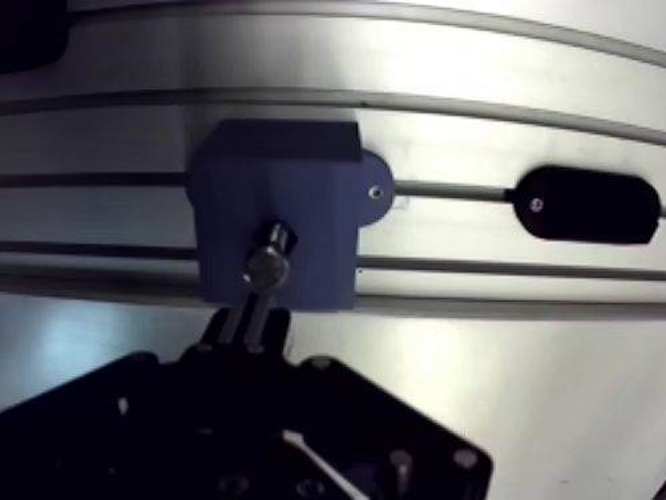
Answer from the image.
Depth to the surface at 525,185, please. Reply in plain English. In camera coordinates, the surface at 525,185 has a depth of 281 mm.
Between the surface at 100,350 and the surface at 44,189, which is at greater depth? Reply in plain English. Checking the surface at 100,350 against the surface at 44,189, the farther from the camera turns out to be the surface at 100,350.
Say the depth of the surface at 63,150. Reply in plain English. The camera sees the surface at 63,150 at a depth of 280 mm.
